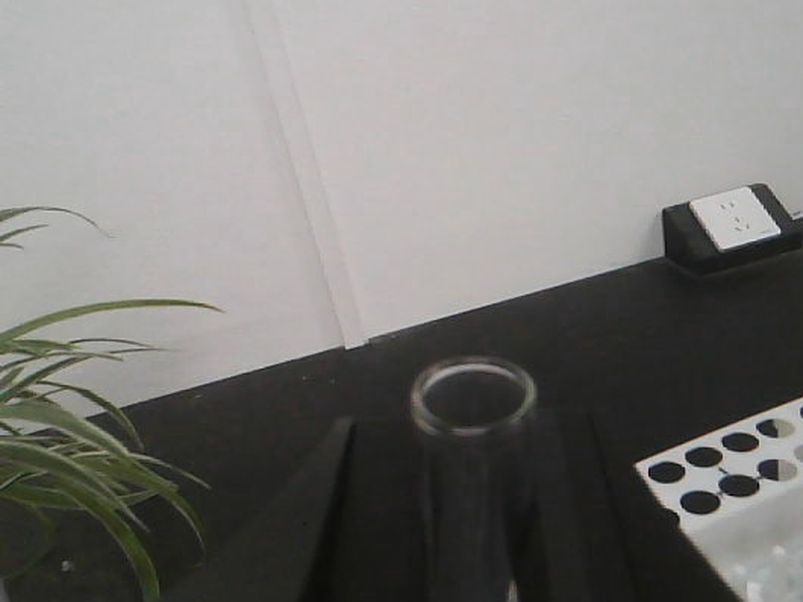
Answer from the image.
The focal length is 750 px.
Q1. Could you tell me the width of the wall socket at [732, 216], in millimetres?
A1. 86 mm

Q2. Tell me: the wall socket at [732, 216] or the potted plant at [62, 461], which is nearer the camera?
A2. the potted plant

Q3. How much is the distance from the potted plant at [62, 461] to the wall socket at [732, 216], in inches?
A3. 31.9 in

